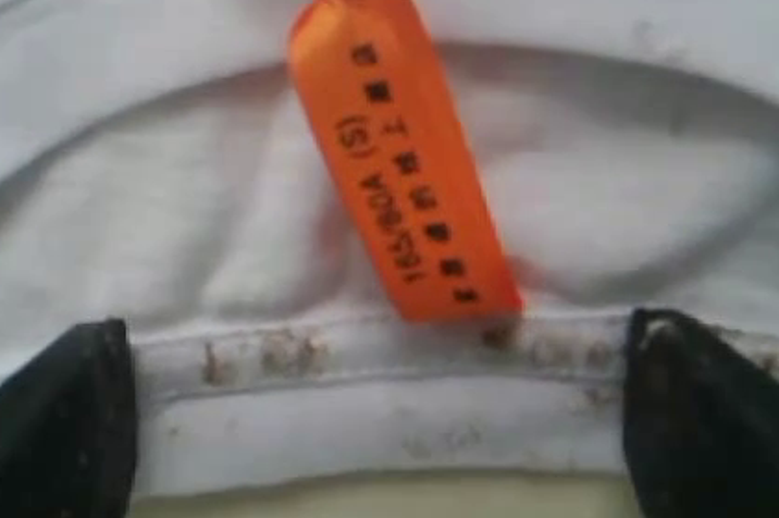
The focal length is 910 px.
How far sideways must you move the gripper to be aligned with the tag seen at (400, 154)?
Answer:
right: 0.002 m
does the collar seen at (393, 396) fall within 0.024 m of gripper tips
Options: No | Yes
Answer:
Yes
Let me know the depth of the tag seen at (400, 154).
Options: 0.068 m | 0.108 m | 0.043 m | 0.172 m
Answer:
0.108 m
